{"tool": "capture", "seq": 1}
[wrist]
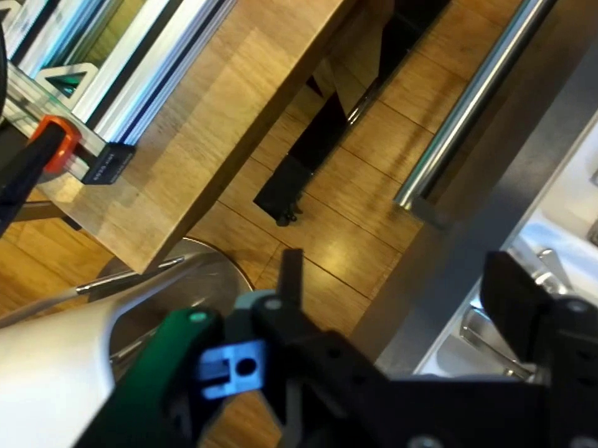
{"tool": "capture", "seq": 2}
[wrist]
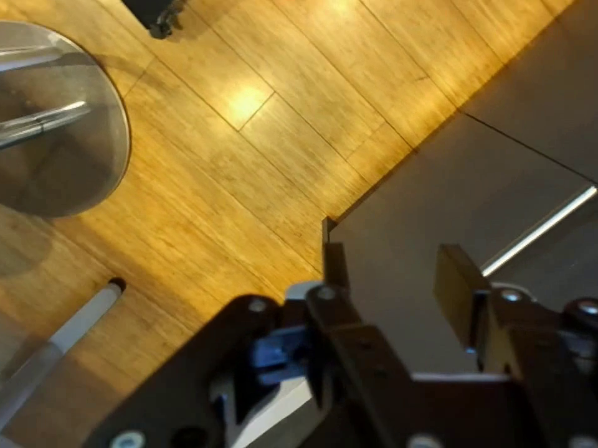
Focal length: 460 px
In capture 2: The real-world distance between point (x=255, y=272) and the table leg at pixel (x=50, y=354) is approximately 70.9 cm.
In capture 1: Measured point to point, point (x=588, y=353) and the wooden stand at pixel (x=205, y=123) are 33.9 cm apart.
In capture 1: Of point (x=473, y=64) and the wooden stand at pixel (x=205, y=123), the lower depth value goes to the wooden stand at pixel (x=205, y=123).
